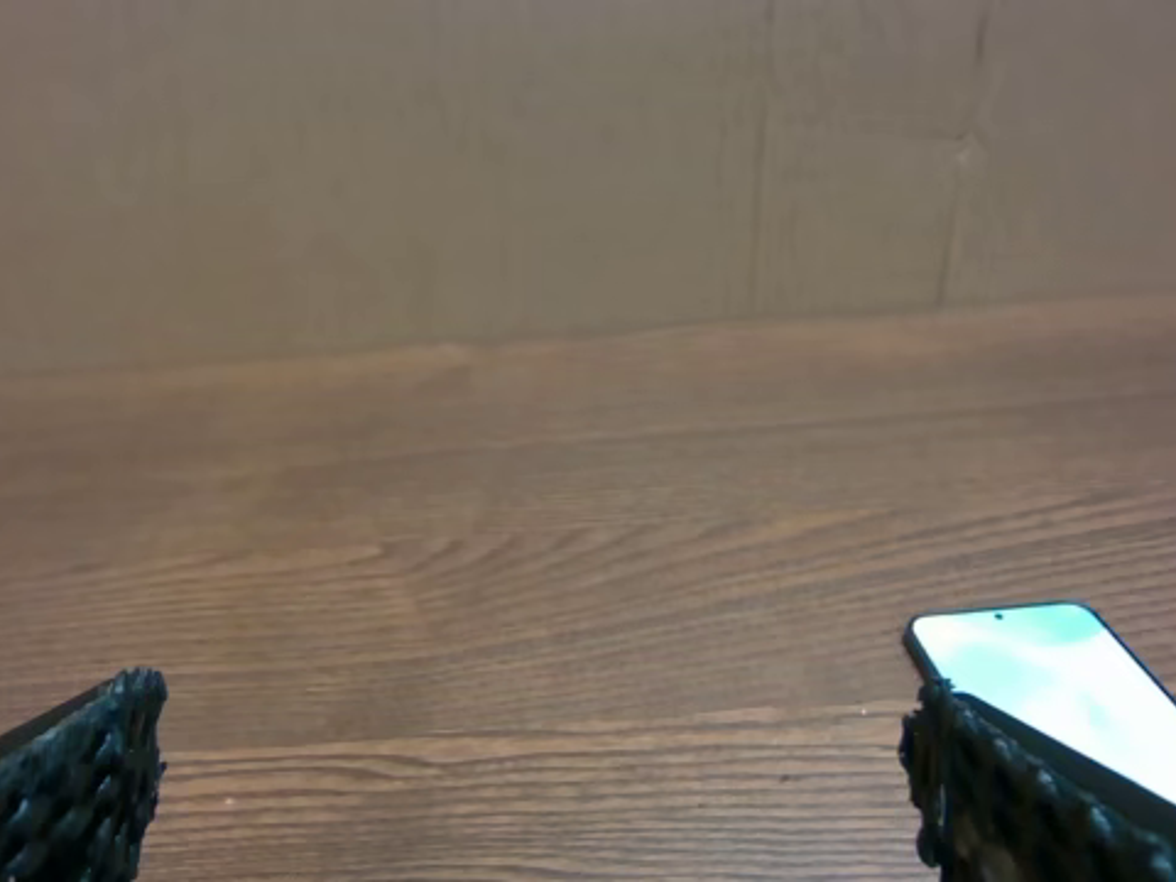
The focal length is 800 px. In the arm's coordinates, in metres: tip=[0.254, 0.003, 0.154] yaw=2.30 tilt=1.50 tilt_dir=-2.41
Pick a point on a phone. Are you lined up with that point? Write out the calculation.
Phone: at (1040, 657)
Going straight down, the gripper lands: below the picture
Gap right in the picture ≈ 0.178 m
Gap up in the picture ≈ 0.152 m
Picture right, in the arm's axes = (cos(yaw), sin(yaw)) = (cos(2.30), sin(2.30)) = (-0.666, 0.746)
Picture up, in the arm's axes = (-sin(yaw), cos(yaw)) = (-0.746, -0.666)
Move = gap right × picture right + gap up × picture up = 0.178 × (-0.666, 0.746) + 0.152 × (-0.746, -0.666) = (-0.232, 0.032) m
Target = tip + move = (0.254, 0.003) + (-0.232, 0.032) = (0.022, 0.035) m
Distance to move = √((-0.232)² + 0.032²) = 0.234 m
Lined up (within 0.02 m)? 0.234 ≥ 0.02, so no
